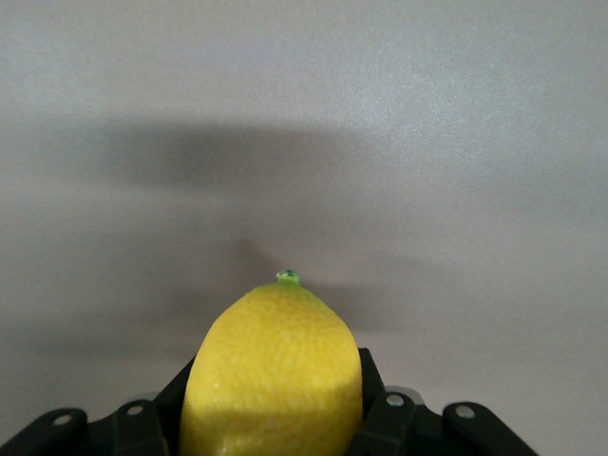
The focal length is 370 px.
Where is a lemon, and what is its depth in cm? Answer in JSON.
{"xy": [273, 389], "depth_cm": 10.3}
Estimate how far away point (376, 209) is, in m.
0.20
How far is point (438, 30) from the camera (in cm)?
17.2
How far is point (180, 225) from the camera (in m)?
0.20
